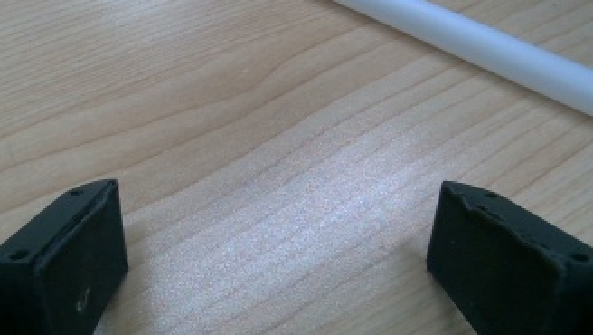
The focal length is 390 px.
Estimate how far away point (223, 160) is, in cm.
11.6
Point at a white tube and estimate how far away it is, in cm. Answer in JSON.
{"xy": [494, 51], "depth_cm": 13.1}
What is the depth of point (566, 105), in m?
0.127
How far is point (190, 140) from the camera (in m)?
0.119
